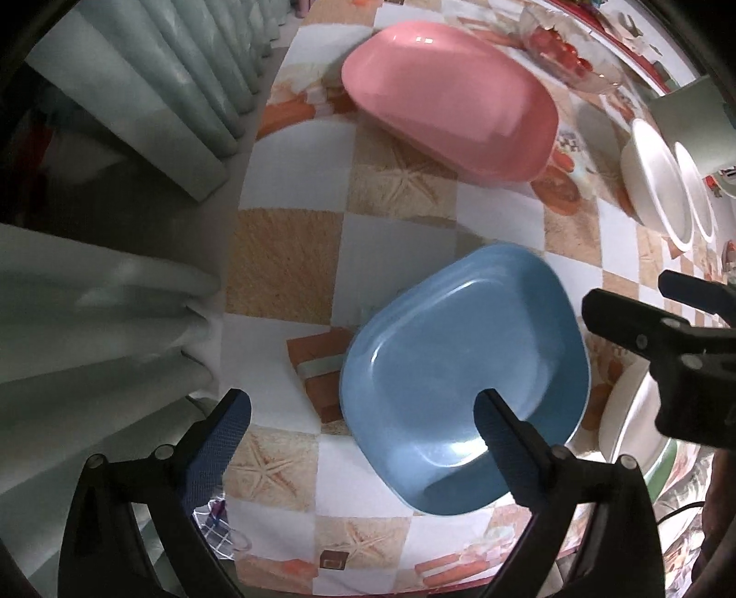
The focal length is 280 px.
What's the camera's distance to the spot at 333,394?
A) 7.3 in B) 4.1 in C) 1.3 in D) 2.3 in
A
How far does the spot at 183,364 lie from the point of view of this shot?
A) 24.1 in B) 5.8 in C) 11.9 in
A
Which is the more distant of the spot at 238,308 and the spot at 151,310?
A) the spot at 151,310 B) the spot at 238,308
A
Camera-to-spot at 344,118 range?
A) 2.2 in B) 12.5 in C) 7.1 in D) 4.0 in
C
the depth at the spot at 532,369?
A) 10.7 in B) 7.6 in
B
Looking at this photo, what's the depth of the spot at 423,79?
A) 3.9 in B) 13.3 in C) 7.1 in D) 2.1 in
C
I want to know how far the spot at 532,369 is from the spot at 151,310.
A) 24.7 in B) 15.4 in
A
